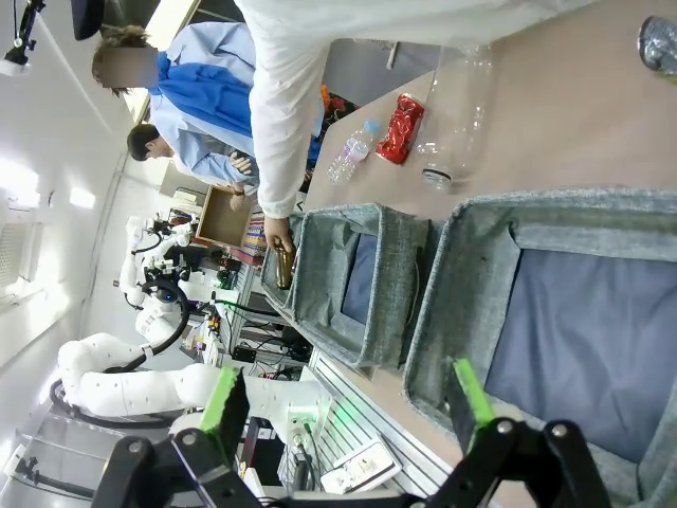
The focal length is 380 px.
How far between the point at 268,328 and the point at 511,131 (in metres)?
2.357

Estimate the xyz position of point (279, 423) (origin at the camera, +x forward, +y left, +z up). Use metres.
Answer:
(0.966, 0.161, -0.441)

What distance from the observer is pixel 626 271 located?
26.0cm

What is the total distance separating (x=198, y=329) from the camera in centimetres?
304.3

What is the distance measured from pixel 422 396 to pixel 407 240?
19.6 cm

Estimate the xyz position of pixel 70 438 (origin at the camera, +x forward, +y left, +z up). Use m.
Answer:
(3.184, 3.012, -1.984)

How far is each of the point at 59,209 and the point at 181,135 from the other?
9.945ft

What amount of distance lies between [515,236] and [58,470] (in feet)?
14.316

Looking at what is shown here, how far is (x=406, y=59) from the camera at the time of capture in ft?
8.007

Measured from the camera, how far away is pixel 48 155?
8.564 ft

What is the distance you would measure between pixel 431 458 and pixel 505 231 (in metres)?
0.430

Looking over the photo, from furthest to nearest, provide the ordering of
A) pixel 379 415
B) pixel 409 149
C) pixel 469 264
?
1. pixel 379 415
2. pixel 409 149
3. pixel 469 264

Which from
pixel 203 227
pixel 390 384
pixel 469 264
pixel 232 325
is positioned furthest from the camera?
pixel 203 227

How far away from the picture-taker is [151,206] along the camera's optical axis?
5.426m

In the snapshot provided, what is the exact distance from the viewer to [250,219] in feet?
8.441

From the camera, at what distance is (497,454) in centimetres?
8.4

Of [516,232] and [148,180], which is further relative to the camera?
[148,180]

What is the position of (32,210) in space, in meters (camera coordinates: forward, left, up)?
(2.570, 2.709, 0.455)

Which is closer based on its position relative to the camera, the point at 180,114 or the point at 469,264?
the point at 469,264

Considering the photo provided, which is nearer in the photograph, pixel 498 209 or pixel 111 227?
pixel 498 209

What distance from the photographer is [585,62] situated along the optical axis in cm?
33.1

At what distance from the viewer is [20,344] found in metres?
2.661
